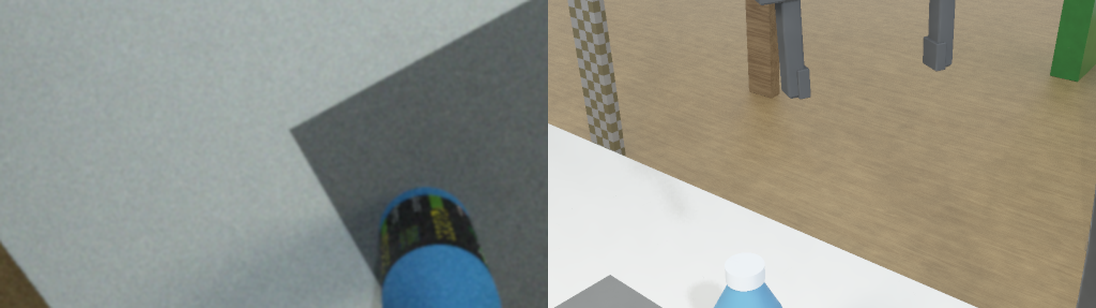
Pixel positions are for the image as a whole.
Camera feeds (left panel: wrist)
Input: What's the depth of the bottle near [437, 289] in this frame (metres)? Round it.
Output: 0.33
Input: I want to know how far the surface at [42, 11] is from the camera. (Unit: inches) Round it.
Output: 18
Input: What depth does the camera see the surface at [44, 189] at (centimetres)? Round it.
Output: 48
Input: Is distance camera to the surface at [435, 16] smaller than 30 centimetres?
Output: nope
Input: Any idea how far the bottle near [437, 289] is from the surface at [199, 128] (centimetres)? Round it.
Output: 19
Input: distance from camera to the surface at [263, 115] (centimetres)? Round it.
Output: 45
